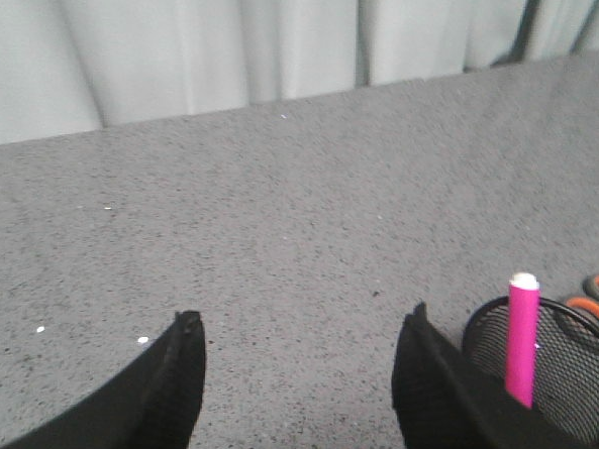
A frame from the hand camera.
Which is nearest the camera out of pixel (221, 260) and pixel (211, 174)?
pixel (221, 260)
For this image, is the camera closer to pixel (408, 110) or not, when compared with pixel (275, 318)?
No.
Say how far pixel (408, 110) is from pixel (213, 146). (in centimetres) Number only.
23.0
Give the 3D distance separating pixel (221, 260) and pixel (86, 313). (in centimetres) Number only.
10.7
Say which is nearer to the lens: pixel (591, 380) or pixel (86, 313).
pixel (591, 380)
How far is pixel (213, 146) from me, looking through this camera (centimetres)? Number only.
50.9
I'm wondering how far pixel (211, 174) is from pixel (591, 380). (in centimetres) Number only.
34.8
